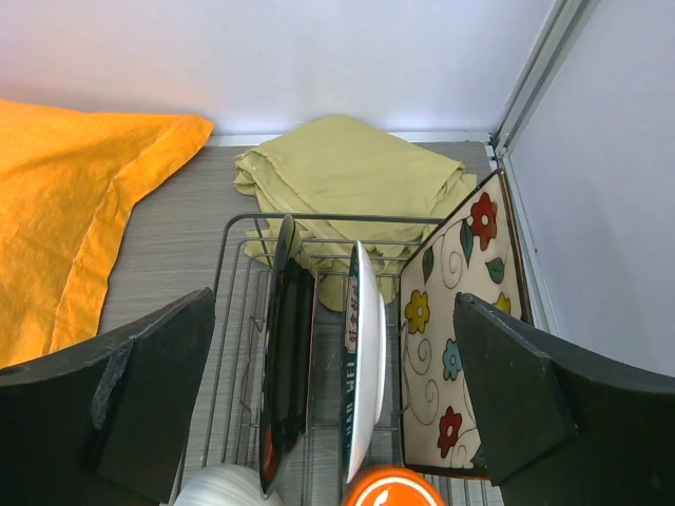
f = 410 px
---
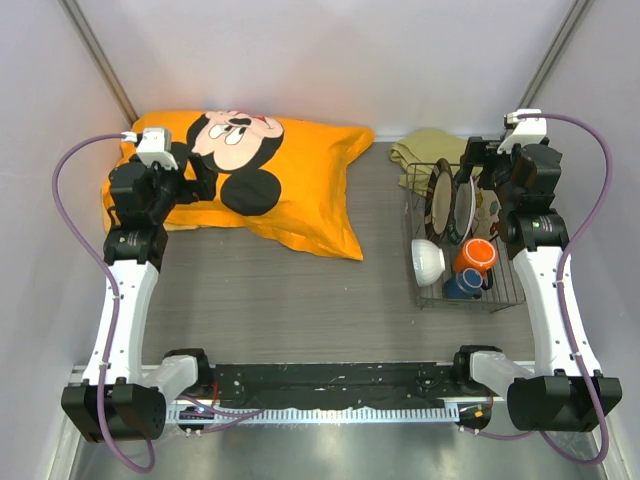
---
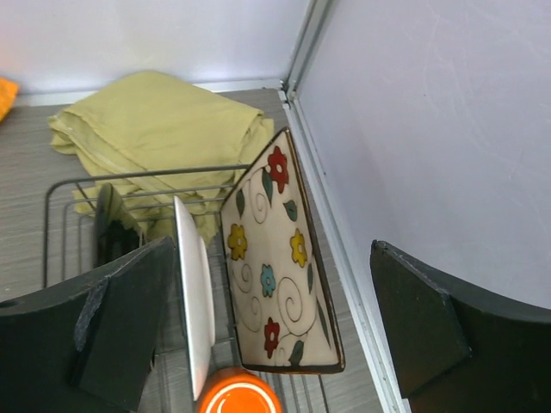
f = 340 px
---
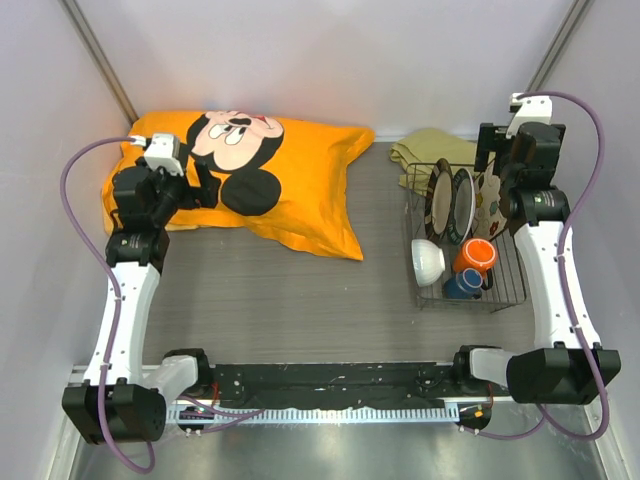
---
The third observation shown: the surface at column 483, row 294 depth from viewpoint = 3.4 inches
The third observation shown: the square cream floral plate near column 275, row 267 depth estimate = 13.4 inches
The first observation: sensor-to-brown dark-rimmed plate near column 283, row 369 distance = 9.9 inches
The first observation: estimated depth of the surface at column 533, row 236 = 23.0 inches
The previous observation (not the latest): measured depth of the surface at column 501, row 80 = 11.1 inches
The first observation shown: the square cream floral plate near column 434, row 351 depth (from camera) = 15.1 inches
